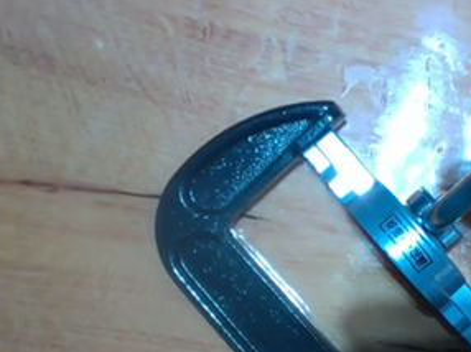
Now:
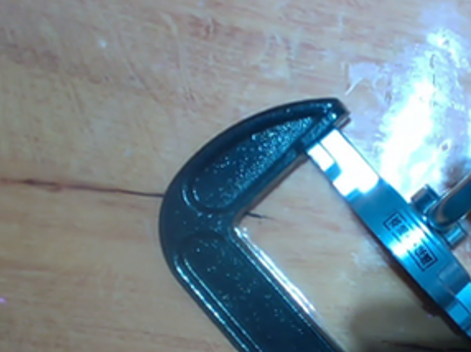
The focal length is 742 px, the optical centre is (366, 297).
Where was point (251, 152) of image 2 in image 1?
[247, 153]
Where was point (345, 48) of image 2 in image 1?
[340, 51]
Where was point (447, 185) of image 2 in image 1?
[442, 187]
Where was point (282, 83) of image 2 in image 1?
[278, 85]
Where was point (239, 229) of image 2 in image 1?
[235, 230]
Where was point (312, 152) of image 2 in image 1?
[308, 154]
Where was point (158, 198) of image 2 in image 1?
[155, 199]
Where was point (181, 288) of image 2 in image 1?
[178, 289]
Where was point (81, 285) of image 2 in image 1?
[77, 286]
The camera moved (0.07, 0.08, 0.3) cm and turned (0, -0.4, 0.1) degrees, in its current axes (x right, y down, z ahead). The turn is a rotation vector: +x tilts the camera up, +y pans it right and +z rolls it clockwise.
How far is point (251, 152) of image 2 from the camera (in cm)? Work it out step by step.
Match in image 1: (247, 153)
Lens distortion: small
Corrected for the turn = (247, 153) rotated by (0, 0.4, -0.1) degrees = (252, 153)
Shift in x = 252 - 251 = 1 px, too small to triangulate
Estimated depth ~ 41.8 cm
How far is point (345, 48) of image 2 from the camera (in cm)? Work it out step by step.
Match in image 1: (340, 51)
Lens distortion: small
Corrected for the turn = (340, 51) rotated by (0, 0.4, -0.1) degrees = (345, 51)
Shift in y = 51 - 48 = 3 px, too small to triangulate
Estimated depth ~ 43.0 cm
